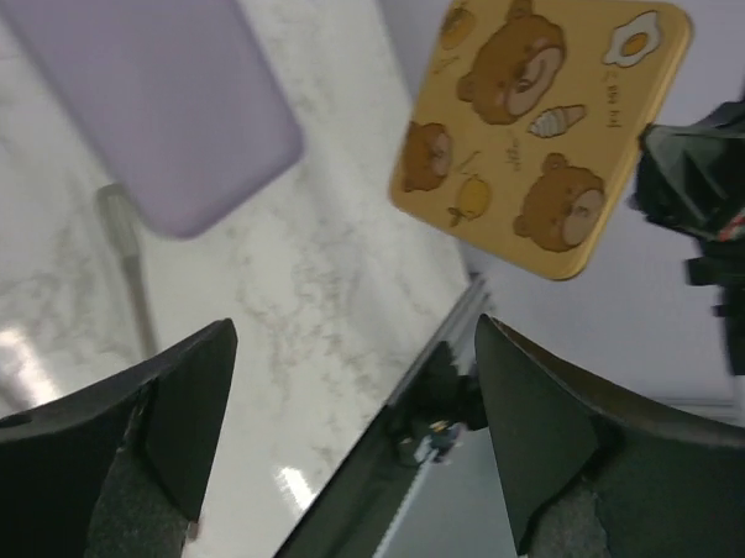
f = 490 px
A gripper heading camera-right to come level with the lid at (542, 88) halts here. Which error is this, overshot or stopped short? Stopped short
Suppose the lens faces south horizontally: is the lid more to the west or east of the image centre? West
